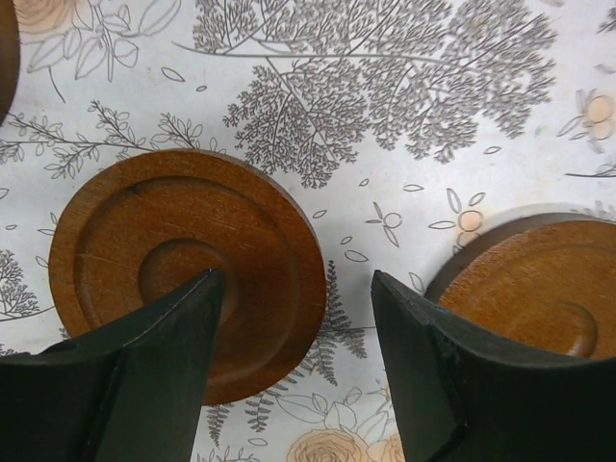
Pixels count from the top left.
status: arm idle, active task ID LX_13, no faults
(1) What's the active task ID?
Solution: LX_13
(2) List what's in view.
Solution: Round brown wooden discs, a white surface with a floral and leaf print, and black gripper fingers.
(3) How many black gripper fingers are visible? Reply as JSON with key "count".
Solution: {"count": 2}
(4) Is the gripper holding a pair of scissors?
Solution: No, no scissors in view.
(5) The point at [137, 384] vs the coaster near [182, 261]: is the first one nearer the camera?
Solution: Yes
